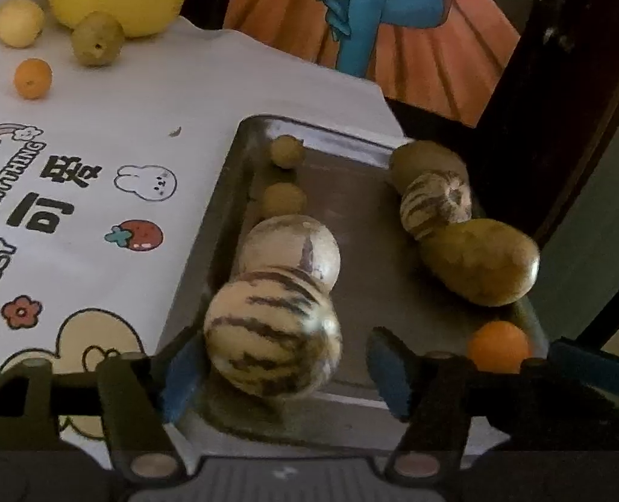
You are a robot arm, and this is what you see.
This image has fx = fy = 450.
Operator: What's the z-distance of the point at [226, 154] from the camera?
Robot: 322 mm
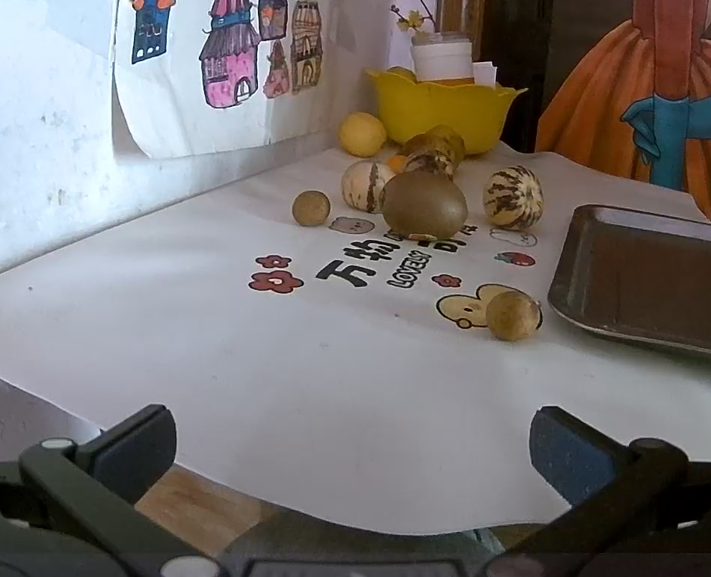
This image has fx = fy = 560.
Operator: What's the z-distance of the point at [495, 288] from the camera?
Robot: 342 mm
